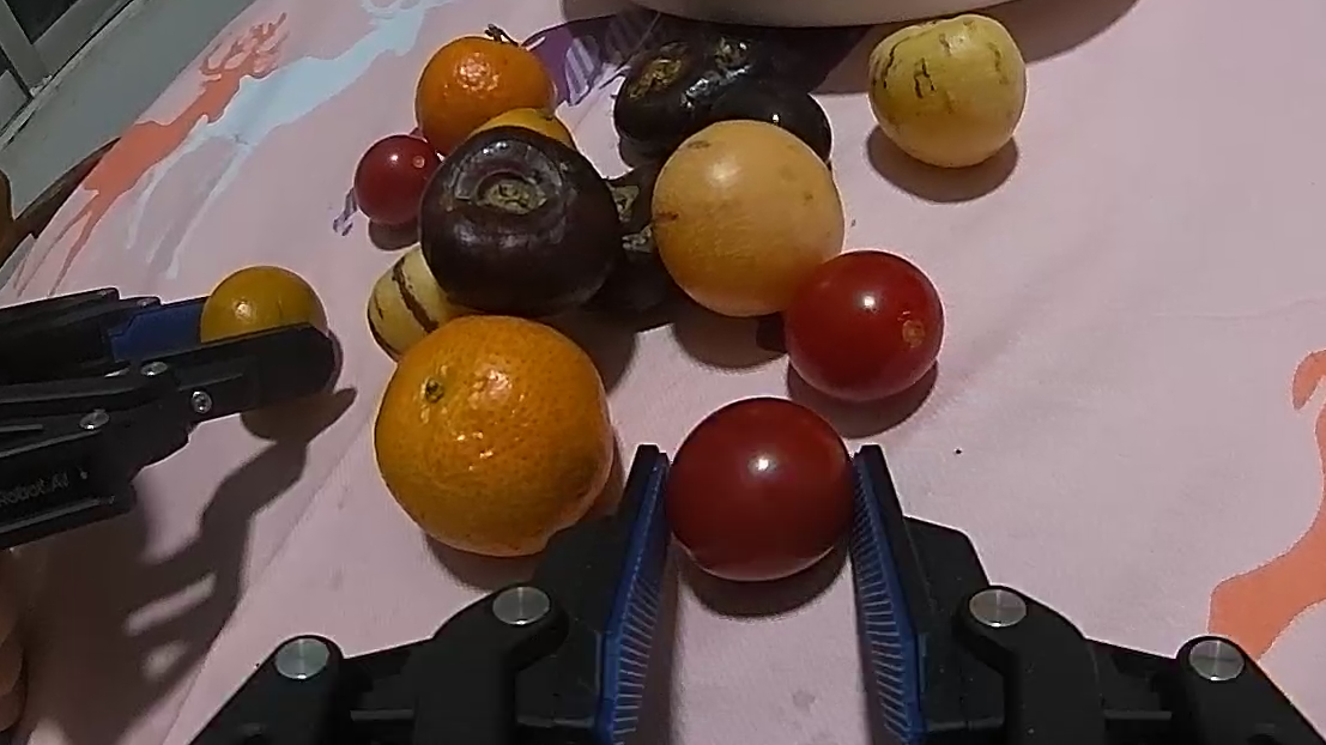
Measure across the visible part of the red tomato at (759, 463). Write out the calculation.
Real size ≈ 3.0 cm
Opposite edges: (759, 398), (759, 582)
Size in the image = 582 - 398 = 184 px
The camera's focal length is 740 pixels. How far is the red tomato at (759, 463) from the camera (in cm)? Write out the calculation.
Distance = focal length · real size / size in the image = 740 · 3.0 / 184 = 12.1 cm
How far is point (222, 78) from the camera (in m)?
0.339
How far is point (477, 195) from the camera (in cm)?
13.5
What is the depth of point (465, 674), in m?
0.064
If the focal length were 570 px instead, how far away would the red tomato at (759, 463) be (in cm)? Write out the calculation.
Distance = focal length · real size / size in the image = 570 · 3.0 / 184 = 9.3 cm
